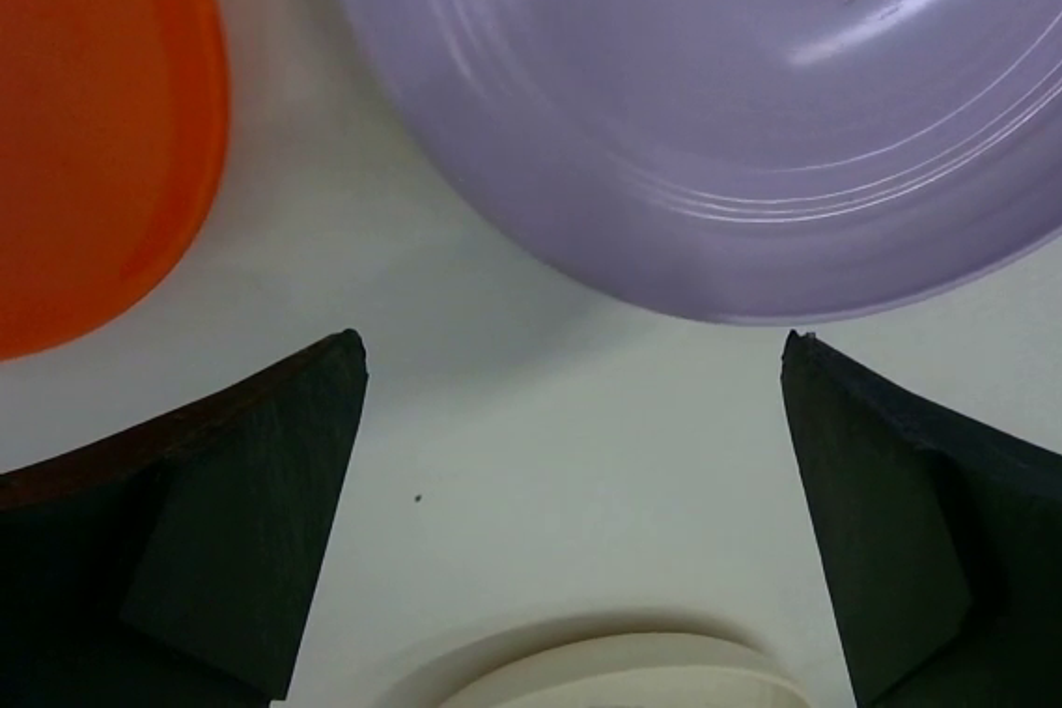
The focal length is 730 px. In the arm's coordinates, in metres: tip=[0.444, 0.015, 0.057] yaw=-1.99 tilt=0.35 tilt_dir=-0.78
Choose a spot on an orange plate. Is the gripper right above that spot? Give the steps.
Orange plate: pixel (114, 71)
Spot straight below the gripper: (554, 243)
Offset right in the picture ~ -0.085 m
Offset up in the picture ~ 0.052 m
Picture right, in the arm's axes = (cos(yaw), sin(yaw)) = (cos(-1.99), sin(-1.99)) = (-0.407, -0.913)
Picture up, in the arm's axes = (-sin(yaw), cos(yaw)) = (0.913, -0.407)
Move = offset right * picture right + offset up * picture up = -0.085 * (-0.407, -0.913) + 0.052 * (0.913, -0.407) = (0.082, 0.056) m
Goal = tip + move = (0.444, 0.015) + (0.082, 0.056) = (0.526, 0.071) m
Distance to move = sqrt(0.082**2 + 0.056**2) = 0.099 m
Lined up (within 0.02 m)? 0.099 >= 0.02, so no
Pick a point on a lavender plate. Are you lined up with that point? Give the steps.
Lavender plate: pixel (760, 64)
Spot straight below the gripper: (554, 243)
Offset right in the picture ~ 0.049 m
Offset up in the picture ~ 0.044 m
Picture right, in the arm's axes = (cos(yaw), sin(yaw)) = (cos(-1.99), sin(-1.99)) = (-0.407, -0.913)
Picture up, in the arm's axes = (-sin(yaw), cos(yaw)) = (0.913, -0.407)
Move = offset right * picture right + offset up * picture up = 0.049 * (-0.407, -0.913) + 0.044 * (0.913, -0.407) = (0.020, -0.063) m
Goal = tip + move = (0.444, 0.015) + (0.020, -0.063) = (0.464, -0.048) m
Distance to move = sqrt(0.020**2 + (-0.063)**2) = 0.066 m
Lined up (within 0.02 m)? 0.066 >= 0.02, so no
